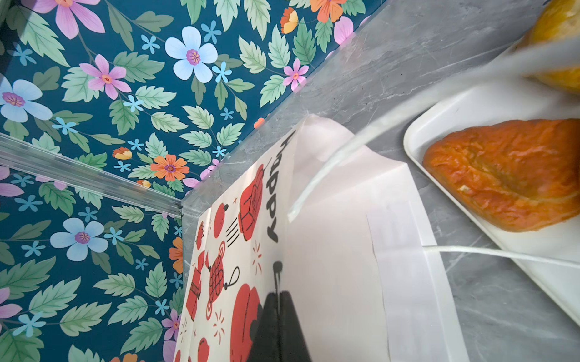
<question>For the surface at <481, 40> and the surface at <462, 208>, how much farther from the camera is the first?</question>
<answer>around 6.3cm</answer>
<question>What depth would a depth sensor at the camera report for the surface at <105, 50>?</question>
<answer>around 33.3cm</answer>
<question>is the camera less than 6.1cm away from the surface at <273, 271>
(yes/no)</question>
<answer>no</answer>
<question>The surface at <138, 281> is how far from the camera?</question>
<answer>around 44.0cm</answer>
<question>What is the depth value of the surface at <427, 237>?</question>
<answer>around 23.0cm</answer>
